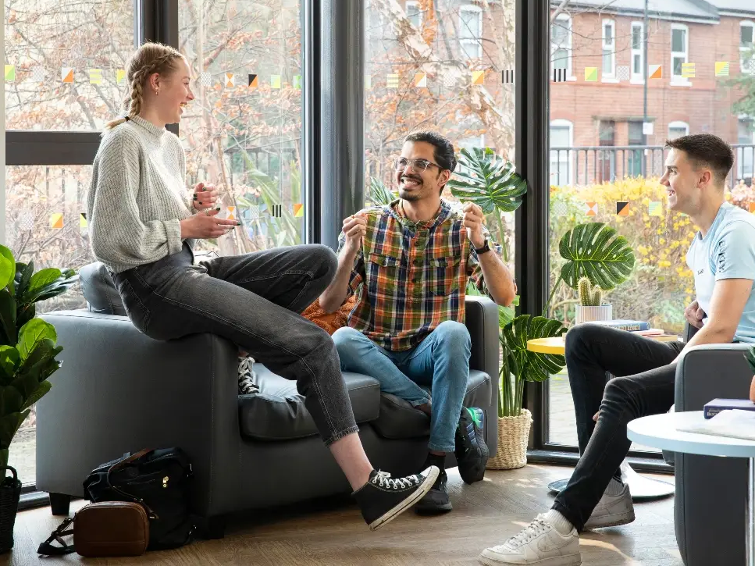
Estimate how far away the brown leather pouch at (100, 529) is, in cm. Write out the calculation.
Opposite edges: (40, 543), (149, 543)
Real size ≈ 31.4 cm
Apparent size = 149 - 40 = 109 px
Focal length ≈ 1110 px
Depth = focal length * real size / apparent size = 1110 * 31.4 / 109 = 319.8 cm
